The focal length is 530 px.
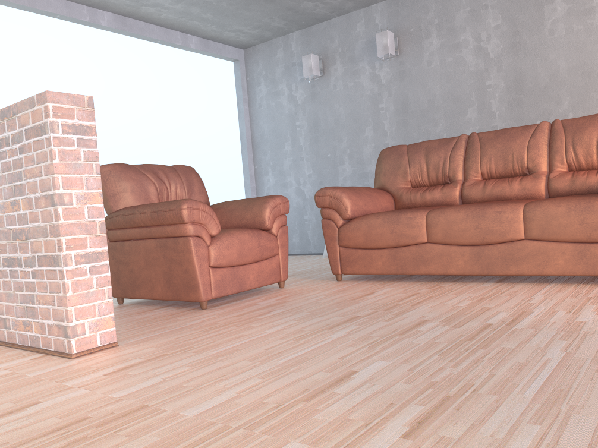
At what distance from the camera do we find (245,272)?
126 inches

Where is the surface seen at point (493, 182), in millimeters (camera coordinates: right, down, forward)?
(1307, -277, 3533)

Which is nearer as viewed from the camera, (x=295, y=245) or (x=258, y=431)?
(x=258, y=431)

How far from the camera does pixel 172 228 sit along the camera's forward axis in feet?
9.56

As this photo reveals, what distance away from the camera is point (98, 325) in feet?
7.13

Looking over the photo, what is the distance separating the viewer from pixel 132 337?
239cm

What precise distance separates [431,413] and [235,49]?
5.62 metres

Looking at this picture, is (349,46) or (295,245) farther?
(295,245)

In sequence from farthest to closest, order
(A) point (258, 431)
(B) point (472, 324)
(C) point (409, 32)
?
(C) point (409, 32)
(B) point (472, 324)
(A) point (258, 431)

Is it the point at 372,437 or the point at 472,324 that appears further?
the point at 472,324

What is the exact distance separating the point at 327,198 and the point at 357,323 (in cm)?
144

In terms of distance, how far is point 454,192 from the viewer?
3671 mm

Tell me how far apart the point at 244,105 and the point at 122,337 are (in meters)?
4.29

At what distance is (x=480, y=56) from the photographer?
462 cm

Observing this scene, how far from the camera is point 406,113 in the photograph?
5.07m

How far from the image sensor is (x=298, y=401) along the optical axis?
140cm

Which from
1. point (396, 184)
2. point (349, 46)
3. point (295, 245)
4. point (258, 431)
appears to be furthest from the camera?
point (295, 245)

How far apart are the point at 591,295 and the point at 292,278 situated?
2071 millimetres

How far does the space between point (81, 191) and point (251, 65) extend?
4435 millimetres

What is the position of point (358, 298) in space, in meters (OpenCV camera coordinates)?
(0.32, 0.41, 2.88)

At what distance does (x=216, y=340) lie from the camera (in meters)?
2.18

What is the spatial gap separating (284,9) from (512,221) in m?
3.35

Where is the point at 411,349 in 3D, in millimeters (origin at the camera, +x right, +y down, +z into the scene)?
(385, 430, 1806)
